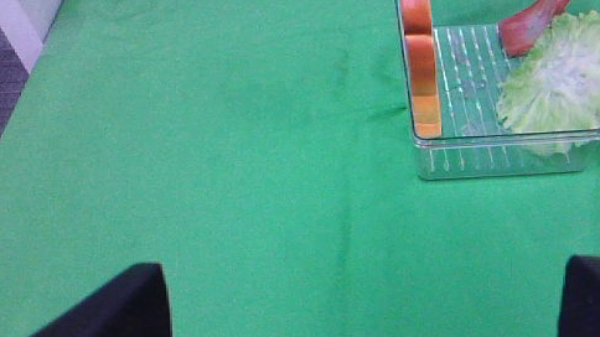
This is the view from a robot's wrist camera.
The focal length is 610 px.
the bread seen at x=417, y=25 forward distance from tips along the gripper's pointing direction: 0.27 m
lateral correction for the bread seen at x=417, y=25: right
